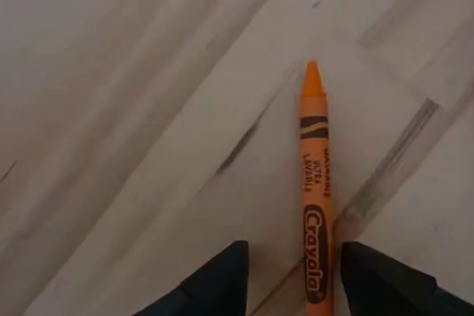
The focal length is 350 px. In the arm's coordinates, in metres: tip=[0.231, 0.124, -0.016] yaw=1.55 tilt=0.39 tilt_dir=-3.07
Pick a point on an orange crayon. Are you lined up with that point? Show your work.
Orange crayon: pixel (314, 215)
Where the gripper would land: (303, 258)
Gap right in the picture: about 0.002 m
Gap up in the picture: about 0.013 m
Picture right, in the arm's axes = (cos(yaw), sin(yaw)) = (cos(1.55), sin(1.55)) = (0.021, 1.000)
Picture up, in the arm's axes = (-sin(yaw), cos(yaw)) = (-1.000, 0.021)
Move = gap right * picture right + gap up * picture up = 0.002 * (0.021, 1.000) + 0.013 * (-1.000, 0.021) = (-0.013, 0.002) m
New position = tip + move = (0.231, 0.124) + (-0.013, 0.002) = (0.218, 0.126) m
Length of the move = sqrt((-0.013)^2 + 0.002^2) = 0.013 m
Lined up (within 0.02 m)? 0.013 < 0.02, so yes
